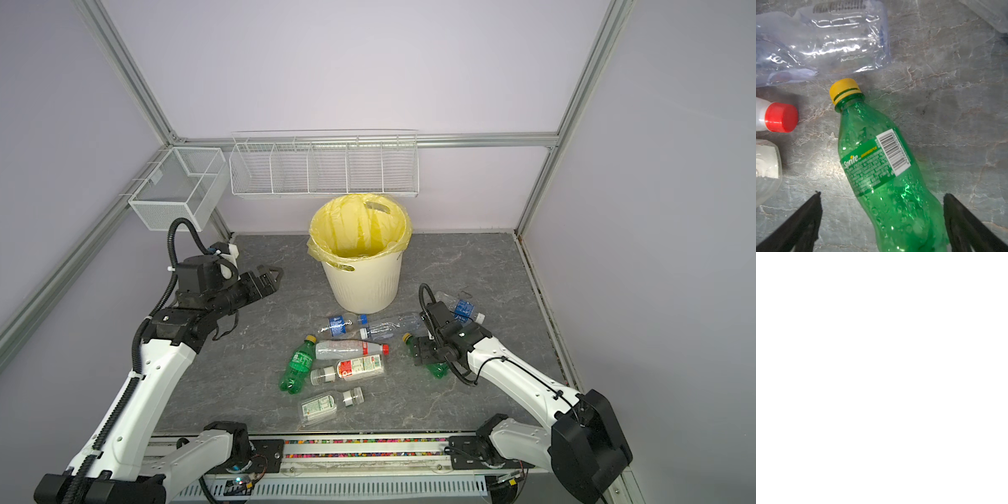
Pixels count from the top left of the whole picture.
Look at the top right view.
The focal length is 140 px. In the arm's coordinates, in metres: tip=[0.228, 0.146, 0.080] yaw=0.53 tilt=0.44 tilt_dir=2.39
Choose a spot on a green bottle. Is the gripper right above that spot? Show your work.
Green bottle: at (875, 161)
Spot straight below the gripper: (882, 196)
Gap right in the image ≈ -0.005 m
Gap up in the image ≈ 0.023 m
Image right, in the arm's axes = (cos(yaw), sin(yaw)) = (cos(0.53), sin(0.53)) = (0.863, 0.506)
Image up, in the arm's axes = (-sin(yaw), cos(yaw)) = (-0.506, 0.863)
Move = gap right * image right + gap up * image up = -0.005 * (0.863, 0.506) + 0.023 * (-0.506, 0.863) = (-0.016, 0.017) m
Goal = tip + move = (0.228, 0.146) + (-0.016, 0.017) = (0.212, 0.163) m
Distance to move = sqrt((-0.016)^2 + 0.017^2) = 0.023 m
Lined up (within 0.02 m)? 0.023 >= 0.02, so no
